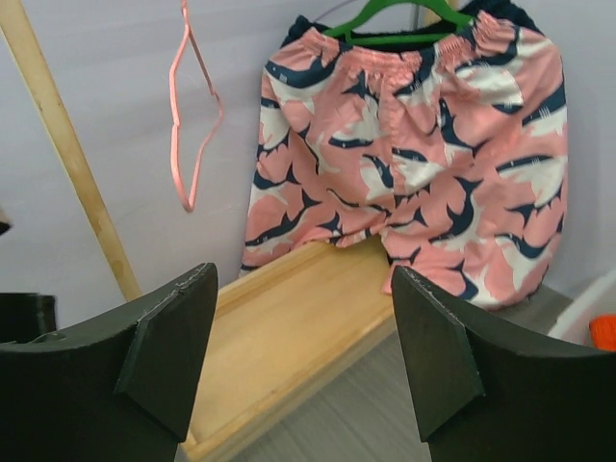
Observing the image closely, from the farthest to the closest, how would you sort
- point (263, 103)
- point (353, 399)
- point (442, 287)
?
point (442, 287) → point (263, 103) → point (353, 399)

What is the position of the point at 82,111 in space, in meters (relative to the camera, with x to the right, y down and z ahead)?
(-0.283, -0.149, 0.465)

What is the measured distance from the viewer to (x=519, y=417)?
6.2cm

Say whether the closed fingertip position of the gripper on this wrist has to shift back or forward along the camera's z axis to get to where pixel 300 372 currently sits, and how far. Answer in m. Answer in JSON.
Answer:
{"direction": "forward", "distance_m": 0.375}

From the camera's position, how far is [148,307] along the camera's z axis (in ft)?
0.33

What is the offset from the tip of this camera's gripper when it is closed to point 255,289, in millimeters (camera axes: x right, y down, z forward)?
(-97, 91, 552)

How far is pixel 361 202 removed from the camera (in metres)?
0.66

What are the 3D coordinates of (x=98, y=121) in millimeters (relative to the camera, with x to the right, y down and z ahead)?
(-271, -140, 481)

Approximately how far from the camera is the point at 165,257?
0.63m

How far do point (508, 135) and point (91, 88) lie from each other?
0.56 meters

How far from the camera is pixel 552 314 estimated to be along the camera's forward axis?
2.141 ft

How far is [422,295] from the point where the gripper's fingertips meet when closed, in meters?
0.05

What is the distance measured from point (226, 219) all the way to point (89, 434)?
61.1cm

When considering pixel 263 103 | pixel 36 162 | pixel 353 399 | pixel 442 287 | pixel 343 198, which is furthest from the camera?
pixel 343 198

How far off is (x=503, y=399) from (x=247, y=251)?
652mm

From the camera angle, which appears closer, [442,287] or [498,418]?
[498,418]

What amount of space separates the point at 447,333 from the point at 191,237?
59.6 cm

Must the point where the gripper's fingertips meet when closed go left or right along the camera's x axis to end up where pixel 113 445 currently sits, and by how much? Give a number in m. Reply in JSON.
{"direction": "left", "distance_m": 0.037}

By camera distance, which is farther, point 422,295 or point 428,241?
point 428,241

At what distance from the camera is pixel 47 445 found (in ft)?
0.20

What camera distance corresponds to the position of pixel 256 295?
70.5cm

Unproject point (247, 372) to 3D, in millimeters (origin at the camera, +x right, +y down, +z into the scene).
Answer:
(-95, 217, 577)

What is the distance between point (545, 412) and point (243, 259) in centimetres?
67.4

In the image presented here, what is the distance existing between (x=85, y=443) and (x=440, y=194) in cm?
62.7

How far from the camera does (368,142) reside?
585mm

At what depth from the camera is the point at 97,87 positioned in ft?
1.52

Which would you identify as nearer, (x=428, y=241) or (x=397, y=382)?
(x=397, y=382)
